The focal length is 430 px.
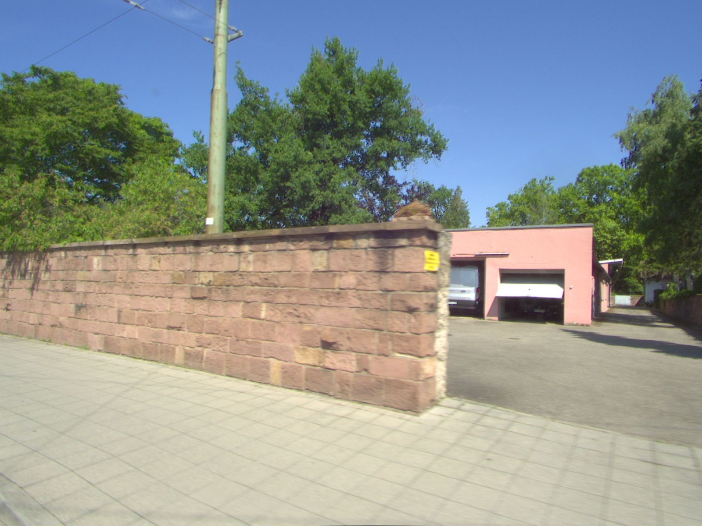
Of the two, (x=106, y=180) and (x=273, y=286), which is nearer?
(x=273, y=286)

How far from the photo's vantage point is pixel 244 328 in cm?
593

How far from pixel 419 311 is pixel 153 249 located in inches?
181

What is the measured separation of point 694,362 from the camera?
350 inches

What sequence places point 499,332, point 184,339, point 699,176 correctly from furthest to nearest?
1. point 699,176
2. point 499,332
3. point 184,339

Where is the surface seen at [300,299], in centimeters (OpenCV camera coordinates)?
(-63, 44, 539)

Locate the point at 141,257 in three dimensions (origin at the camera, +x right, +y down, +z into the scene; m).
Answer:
(-3.52, -0.08, 7.41)

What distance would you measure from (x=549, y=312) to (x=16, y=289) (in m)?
19.5

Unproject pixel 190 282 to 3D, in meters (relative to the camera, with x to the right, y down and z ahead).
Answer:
(-2.43, 0.29, 6.65)

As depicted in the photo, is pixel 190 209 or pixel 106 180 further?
pixel 106 180

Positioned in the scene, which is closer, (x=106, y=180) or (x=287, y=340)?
(x=287, y=340)

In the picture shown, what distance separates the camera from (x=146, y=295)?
730 cm

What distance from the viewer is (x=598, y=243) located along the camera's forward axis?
226ft

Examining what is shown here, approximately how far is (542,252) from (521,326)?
3.32 meters

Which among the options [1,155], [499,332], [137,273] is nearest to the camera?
[137,273]

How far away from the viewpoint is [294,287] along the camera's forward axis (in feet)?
17.9

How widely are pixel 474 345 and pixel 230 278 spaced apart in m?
7.08

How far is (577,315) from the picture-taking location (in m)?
17.3

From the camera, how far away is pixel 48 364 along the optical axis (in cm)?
684

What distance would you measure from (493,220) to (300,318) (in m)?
77.7

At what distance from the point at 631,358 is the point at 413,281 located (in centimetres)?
708

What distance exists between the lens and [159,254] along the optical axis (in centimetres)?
715

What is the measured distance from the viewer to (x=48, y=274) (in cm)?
925
